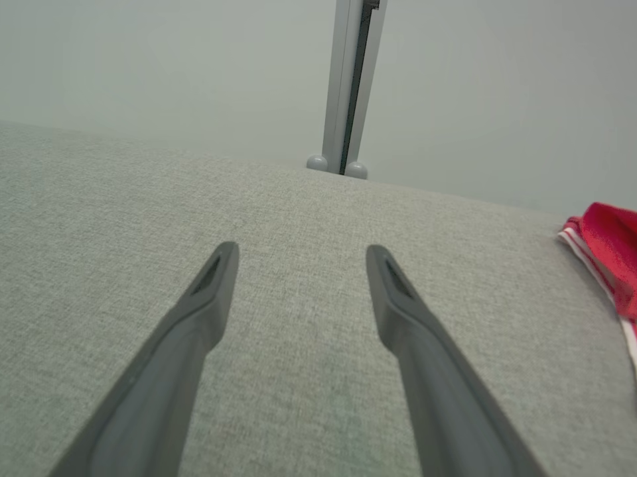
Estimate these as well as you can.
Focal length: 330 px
what's the real distance the spot at pixel x=50, y=187 to the spot at pixel x=233, y=459
Give it in metres. Roughly is fine. Reply in plain English.
They're about 0.23 m apart.
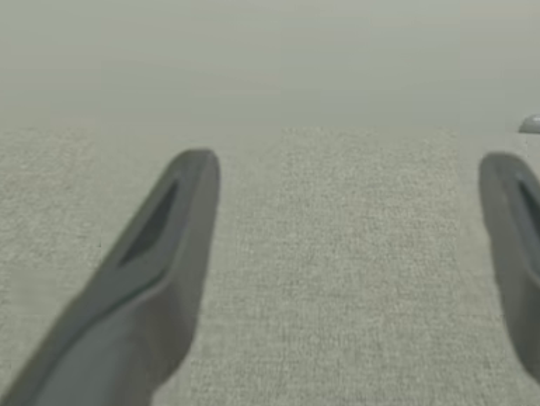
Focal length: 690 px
what's the real distance the spot at pixel x=147, y=333 to the spot at pixel x=348, y=24
Give it in metres. Roughly is fine. Reply in plain English.
They're about 0.62 m apart.
